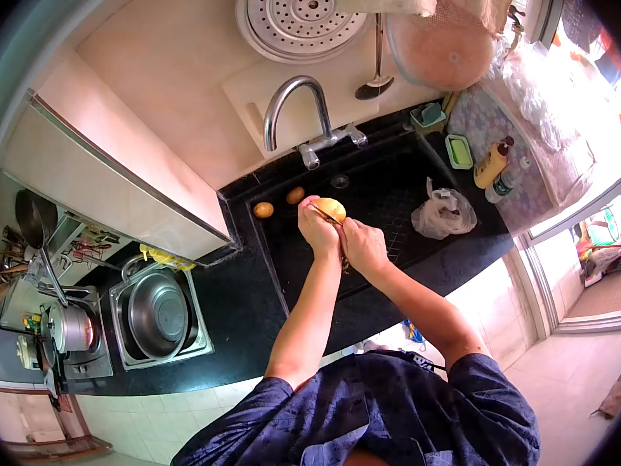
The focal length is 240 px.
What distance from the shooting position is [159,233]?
2.769 feet

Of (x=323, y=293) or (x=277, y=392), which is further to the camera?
(x=323, y=293)

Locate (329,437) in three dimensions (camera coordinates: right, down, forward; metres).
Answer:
(0.023, 0.220, 0.186)

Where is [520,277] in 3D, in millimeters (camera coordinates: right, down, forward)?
(1372, 285, 1079)

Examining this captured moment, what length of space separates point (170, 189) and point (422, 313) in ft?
1.787

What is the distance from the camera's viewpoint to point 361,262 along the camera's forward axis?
1.424 feet

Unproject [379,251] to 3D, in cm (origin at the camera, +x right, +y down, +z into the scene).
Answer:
(12.8, 3.5, 43.1)

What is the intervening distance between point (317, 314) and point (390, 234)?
0.435 metres

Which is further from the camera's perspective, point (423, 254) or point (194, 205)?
point (423, 254)

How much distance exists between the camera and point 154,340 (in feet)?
2.272

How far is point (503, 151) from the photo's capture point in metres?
0.499

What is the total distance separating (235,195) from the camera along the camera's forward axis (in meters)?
0.787

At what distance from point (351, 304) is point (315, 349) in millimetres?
276

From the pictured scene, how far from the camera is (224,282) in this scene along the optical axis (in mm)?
707

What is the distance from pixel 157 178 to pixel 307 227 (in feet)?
1.030

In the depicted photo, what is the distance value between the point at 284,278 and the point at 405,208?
0.471m

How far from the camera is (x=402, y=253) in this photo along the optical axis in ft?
2.230

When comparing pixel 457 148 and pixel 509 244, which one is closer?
pixel 509 244

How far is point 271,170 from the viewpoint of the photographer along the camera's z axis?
74.8 centimetres

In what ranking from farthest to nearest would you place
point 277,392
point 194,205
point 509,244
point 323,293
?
point 509,244, point 194,205, point 323,293, point 277,392

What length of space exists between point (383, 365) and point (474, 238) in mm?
490

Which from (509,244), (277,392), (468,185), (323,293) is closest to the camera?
(277,392)

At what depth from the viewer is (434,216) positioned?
2.090 feet
